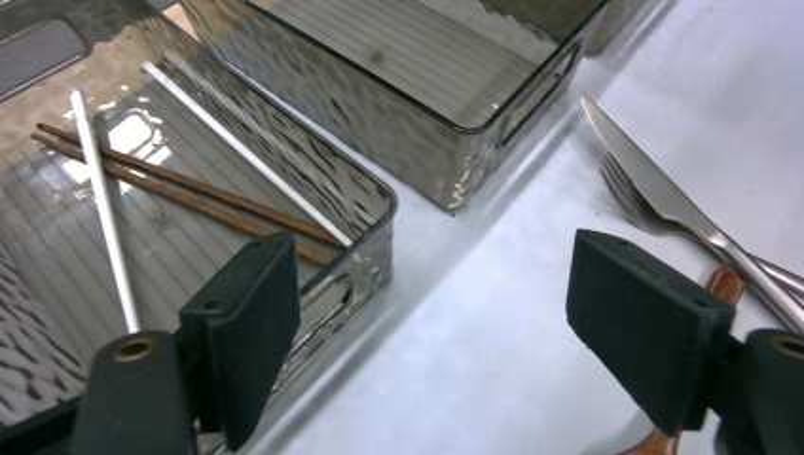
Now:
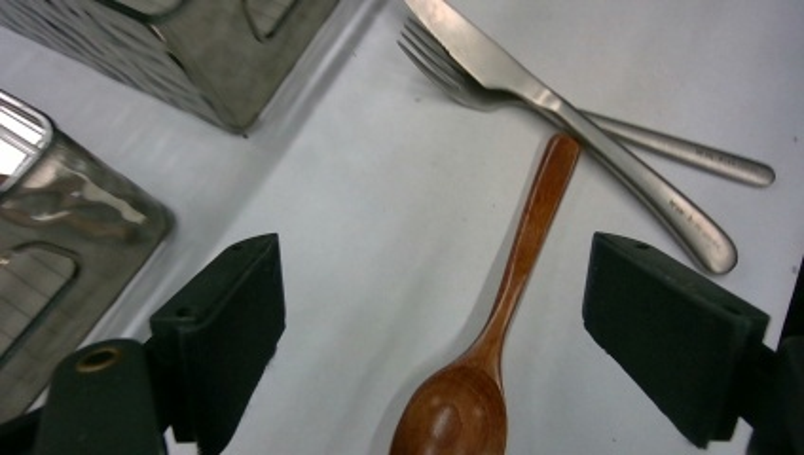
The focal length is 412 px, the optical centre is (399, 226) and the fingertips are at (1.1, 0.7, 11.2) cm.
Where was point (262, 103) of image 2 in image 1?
[473, 191]
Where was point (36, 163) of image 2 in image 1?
[381, 222]
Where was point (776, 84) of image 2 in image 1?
out of view
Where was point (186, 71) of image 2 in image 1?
[452, 165]
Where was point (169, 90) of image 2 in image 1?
[411, 169]
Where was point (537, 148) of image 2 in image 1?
[701, 276]
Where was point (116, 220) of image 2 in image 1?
[376, 267]
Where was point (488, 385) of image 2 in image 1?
out of view
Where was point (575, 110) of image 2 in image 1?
[745, 253]
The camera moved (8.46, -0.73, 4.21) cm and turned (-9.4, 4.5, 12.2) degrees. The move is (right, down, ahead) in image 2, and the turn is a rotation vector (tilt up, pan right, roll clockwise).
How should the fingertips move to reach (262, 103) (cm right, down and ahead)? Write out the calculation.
Same point in image 1: (473, 191)
Lens distortion: small
Corrected for the turn = (473, 191) rotated by (9.4, -4.5, -12.2) degrees = (425, 111)
Parallax in x = 425 - 262 = 163 px
Pixels from centre = 425 - 399 = 26 px
Depth = (focal length * move right - pixels from centre * move ahead) / parallax = (412 * 8.46 - 26 * 4.21) / 163 = (3485.52 - 109.46) / 163 = 3376.06 / 163 = 20.7 cm
Right of the camera = (x - centre x) * depth / focal length = (262 - 399) * 20.7 / 412 = -6.9 cm
Down from the camera = (y - centre y) * depth / focal length = (103 - 226) * 20.7 / 412 = -6.2 cm
From the fingertips = (right, down, depth) - fingertips = (-6.9, -6.2, 20.7) - (1.1, 0.7, 11.2) = (-8.0, -6.9, 9.5) cm
Between the fingers? no
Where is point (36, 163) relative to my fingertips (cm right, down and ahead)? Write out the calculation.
Same point in image 1: (381, 222)
Lens distortion: small
Corrected for the turn = (381, 222) rotated by (9.4, -4.5, -12.2) degrees = (340, 161)
Parallax in x = 340 - 36 = 304 px
Pixels from centre = 340 - 399 = -59 px
Depth = (focal length * move right - pixels from centre * move ahead) / parallax = (412 * 8.46 - (-59) * 4.21) / 304 = (3485.52 - (-248.39)) / 304 = 3733.91 / 304 = 12.3 cm
Right of the camera ~ -11.0 cm
Down from the camera ~ -1.9 cm
From the fingertips = (right, down, depth) - fingertips = (-11.0, -1.9, 12.3) - (1.1, 0.7, 11.2) = (-12.1, -2.6, 1.1) cm
Between the fingers? no
